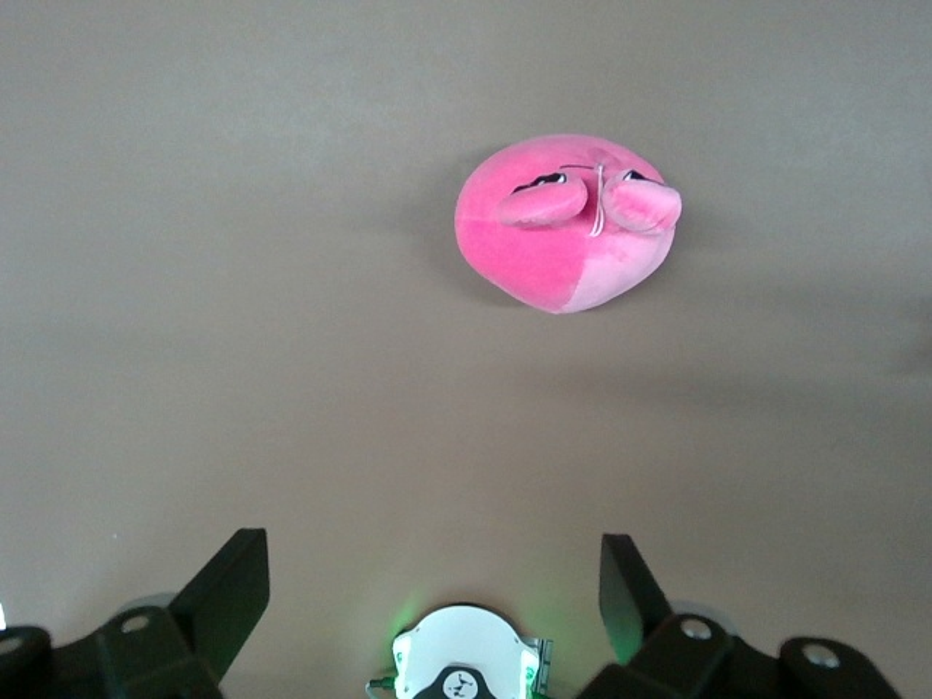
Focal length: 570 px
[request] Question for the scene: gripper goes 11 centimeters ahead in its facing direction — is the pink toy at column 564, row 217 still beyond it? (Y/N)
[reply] Y
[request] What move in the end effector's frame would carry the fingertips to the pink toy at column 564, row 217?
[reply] Move the gripper 7.2 centimeters to the right, 13.5 centimeters up and 22.2 centimeters forward.
